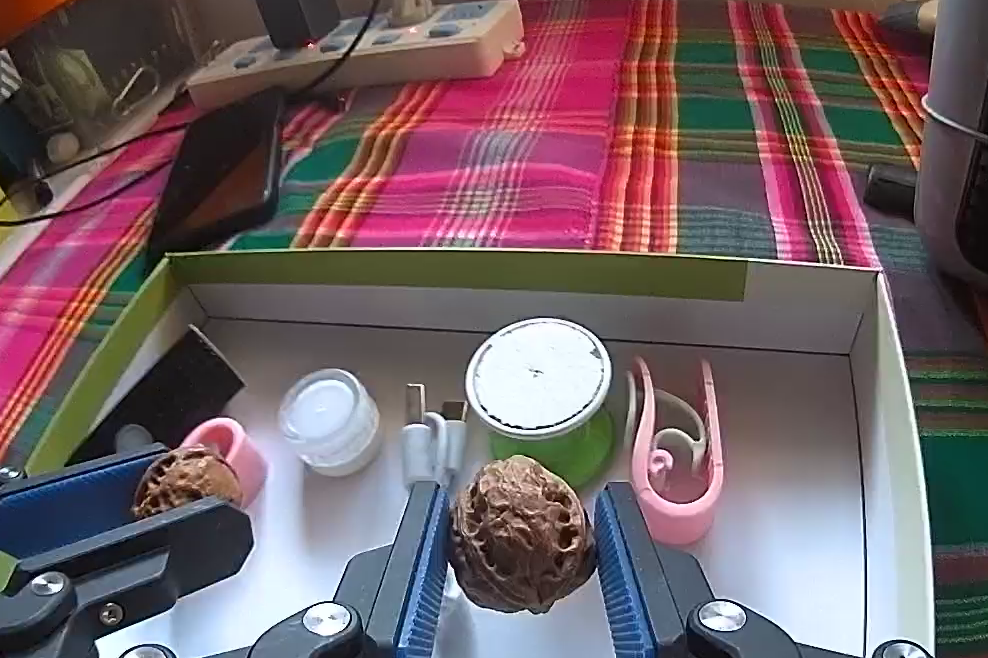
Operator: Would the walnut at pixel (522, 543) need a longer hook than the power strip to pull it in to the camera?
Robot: no
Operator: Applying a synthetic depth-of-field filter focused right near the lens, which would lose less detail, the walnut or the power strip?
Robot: the walnut
